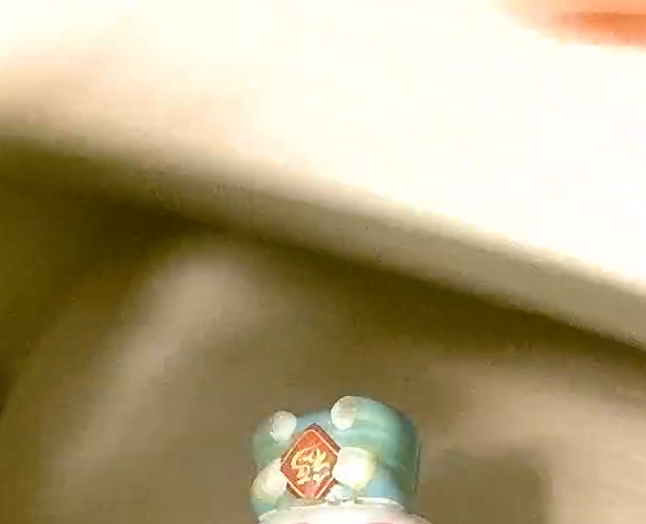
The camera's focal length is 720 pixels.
The z-distance from the camera to the spot at (217,72) is 17.4 centimeters.
Checking the spot at (614,24) against the spot at (506,244), the farther from the camera turns out to be the spot at (614,24).
Of the spot at (551,379) and the spot at (294,489), the one in front from the camera's view is the spot at (294,489).
Seen from the camera, of the spot at (296,117) and the spot at (373,509) the further one is the spot at (296,117).
